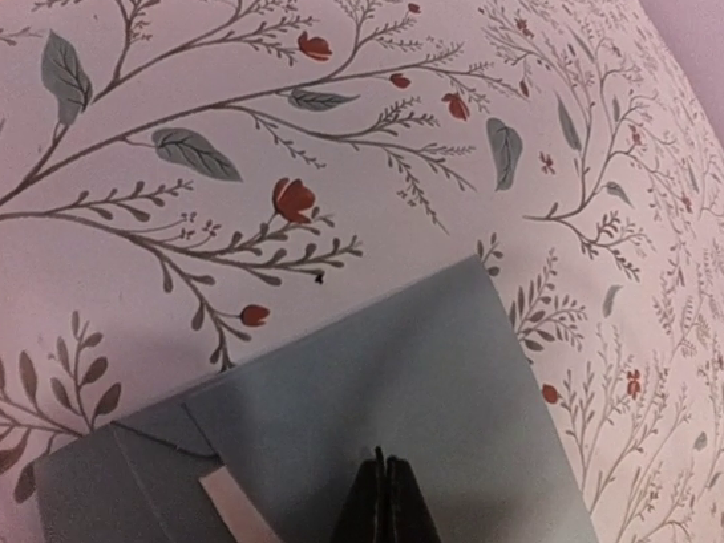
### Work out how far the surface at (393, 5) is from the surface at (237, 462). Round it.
Around 16 cm, point to point.

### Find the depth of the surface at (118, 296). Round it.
Maybe 8 cm.

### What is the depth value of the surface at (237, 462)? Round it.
Close to 9 cm.

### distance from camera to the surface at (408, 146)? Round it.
13 cm from the camera.

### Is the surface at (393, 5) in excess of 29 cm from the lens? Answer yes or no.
No

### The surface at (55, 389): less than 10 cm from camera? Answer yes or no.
Yes

